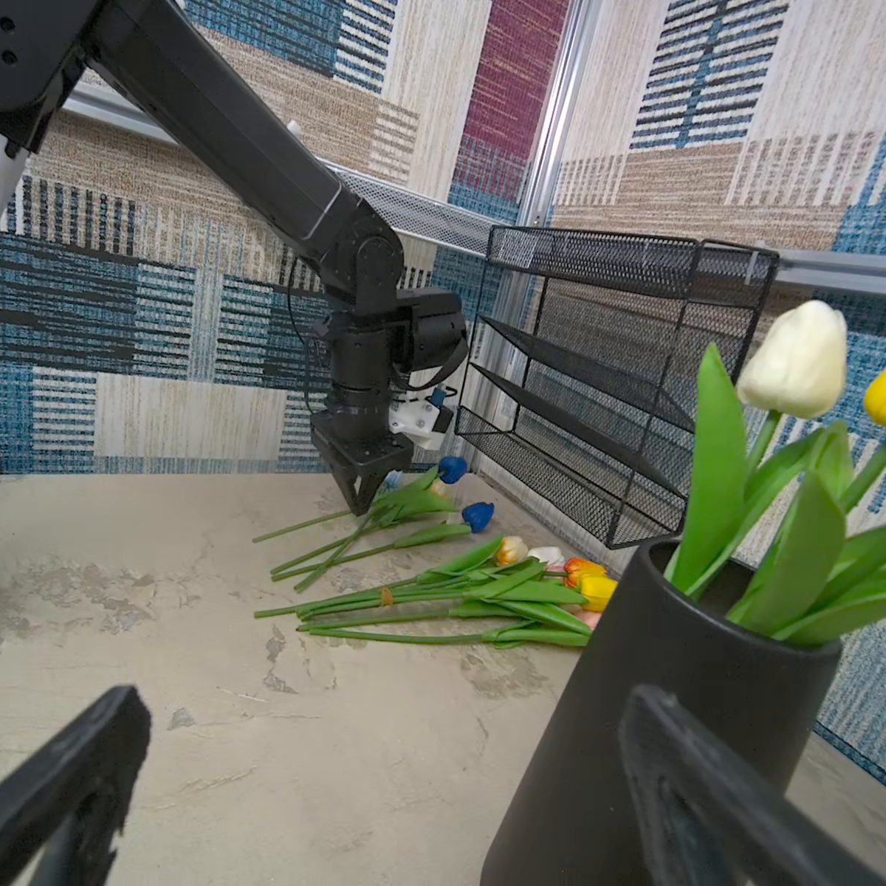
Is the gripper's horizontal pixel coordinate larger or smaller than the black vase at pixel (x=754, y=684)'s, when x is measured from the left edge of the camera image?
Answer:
smaller
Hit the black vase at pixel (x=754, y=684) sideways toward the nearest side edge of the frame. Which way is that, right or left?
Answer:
right
